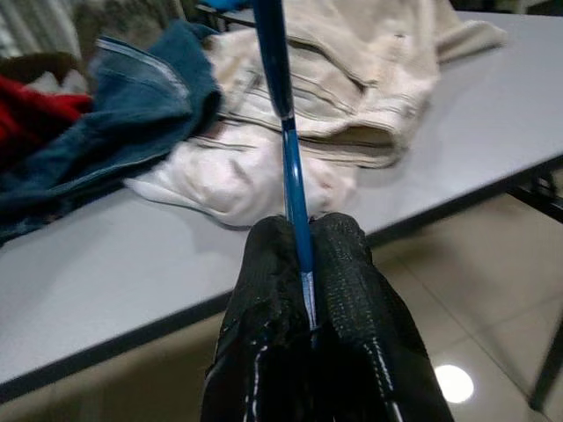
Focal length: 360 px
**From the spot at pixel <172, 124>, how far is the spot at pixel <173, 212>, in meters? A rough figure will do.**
0.11 m.

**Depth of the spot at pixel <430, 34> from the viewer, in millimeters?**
371 mm.

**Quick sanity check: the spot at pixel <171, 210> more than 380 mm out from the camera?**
Nope.

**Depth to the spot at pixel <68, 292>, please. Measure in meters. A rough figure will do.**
0.23 m.

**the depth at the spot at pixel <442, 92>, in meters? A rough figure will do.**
0.34 m.

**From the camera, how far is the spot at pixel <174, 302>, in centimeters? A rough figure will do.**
20 cm.

